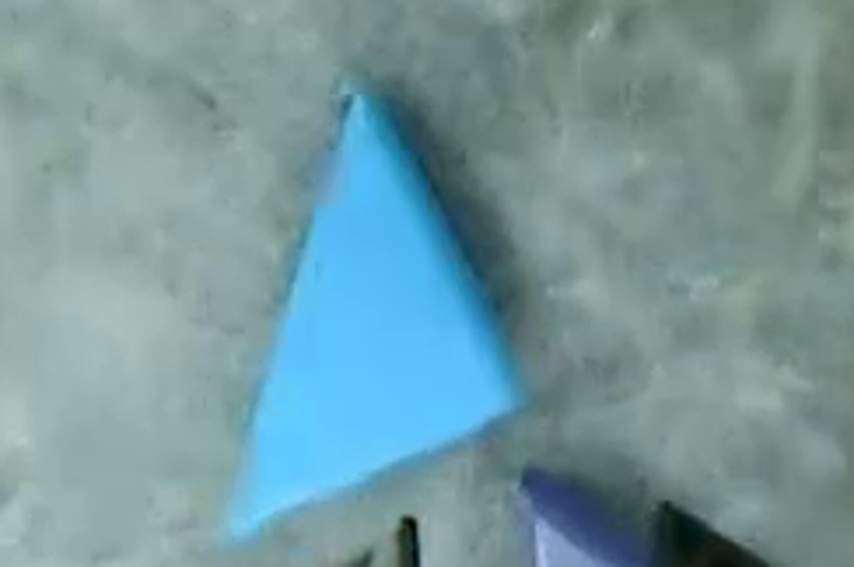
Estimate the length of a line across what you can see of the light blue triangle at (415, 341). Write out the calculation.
True size ≈ 2.5 cm
Edges: (281, 308), (515, 367)
Size in pixels = sqrt((515 - 281)^2 + (367 - 308)^2) = 241 px
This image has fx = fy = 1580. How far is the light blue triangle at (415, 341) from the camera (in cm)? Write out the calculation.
Depth = focal length * true size / size in pixels = 1580 * 2.5 / 241 = 16.4 cm
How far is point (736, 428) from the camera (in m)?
0.170
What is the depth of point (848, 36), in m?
0.158
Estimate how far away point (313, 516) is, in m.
0.173
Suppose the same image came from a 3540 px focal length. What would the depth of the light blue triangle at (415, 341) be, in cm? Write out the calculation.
Depth = focal length * true size / size in pixels = 3540 * 2.5 / 241 = 36.7 cm
